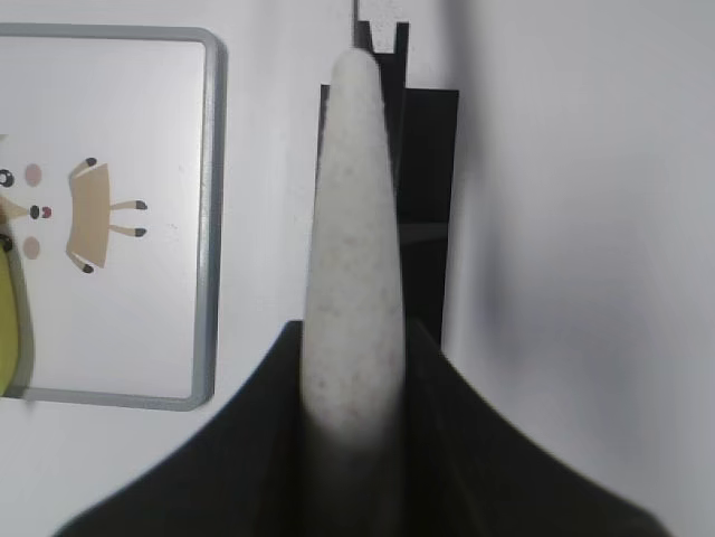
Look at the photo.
**Question:** What's the camera depth reading for pixel x=547, y=260?
**Answer:** 310mm

**Question:** Quick one: depth of pixel x=579, y=264?
**Answer:** 309mm

**Question:** I want to know how far pixel x=420, y=448 is from the camera.
**Answer:** 84mm

**Question:** Tell me the distance between the camera and pixel x=428, y=406.
**Answer:** 84mm

**Question:** Camera-to-pixel x=207, y=54 range?
**Answer:** 311mm

**Question:** Along the viewing direction, how far away is pixel x=112, y=471?
**Answer:** 339mm

